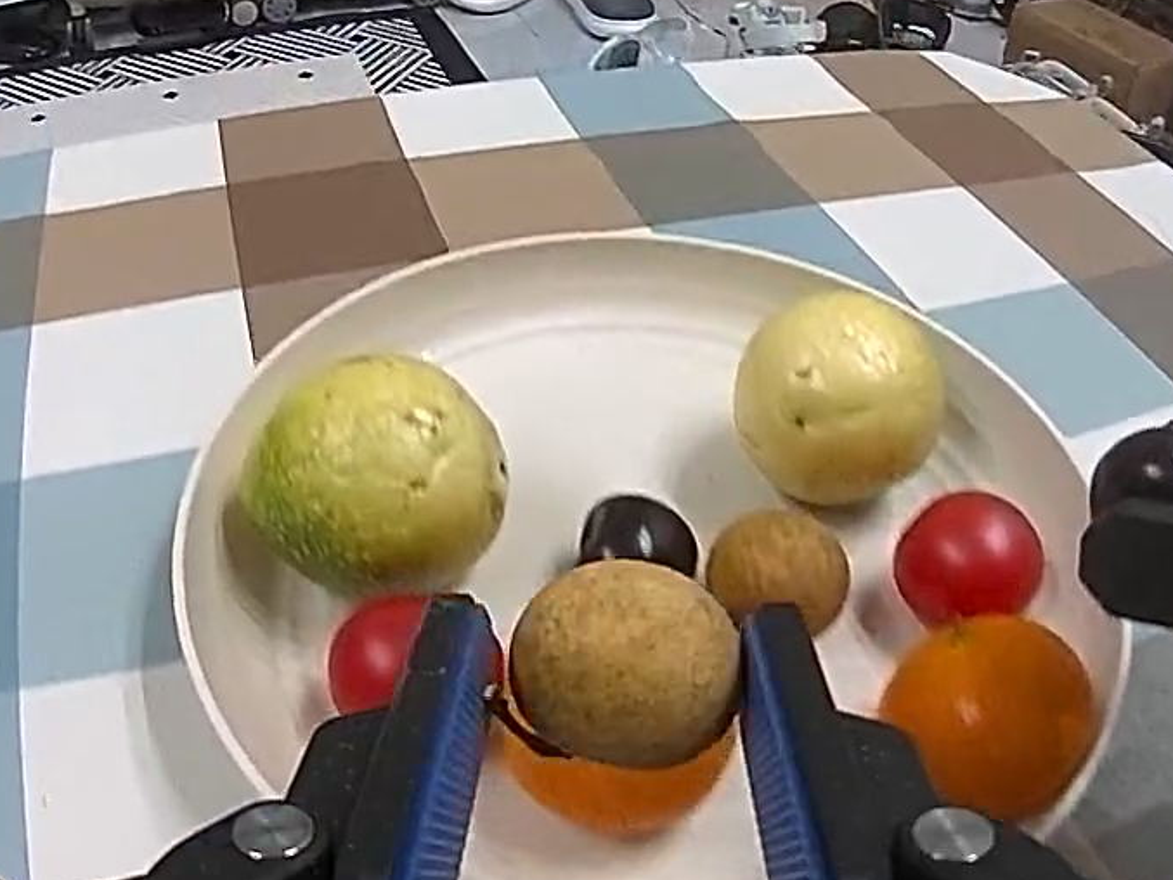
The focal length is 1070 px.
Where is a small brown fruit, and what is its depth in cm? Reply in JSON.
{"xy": [778, 569], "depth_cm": 20.1}
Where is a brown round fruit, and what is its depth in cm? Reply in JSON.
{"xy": [628, 698], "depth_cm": 10.9}
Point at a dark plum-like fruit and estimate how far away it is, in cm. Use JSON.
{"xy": [1156, 465], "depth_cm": 15.0}
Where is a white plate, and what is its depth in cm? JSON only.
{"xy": [628, 361], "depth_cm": 28.1}
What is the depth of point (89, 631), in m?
0.205
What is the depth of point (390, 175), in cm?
36.2
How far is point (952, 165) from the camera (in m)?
0.404
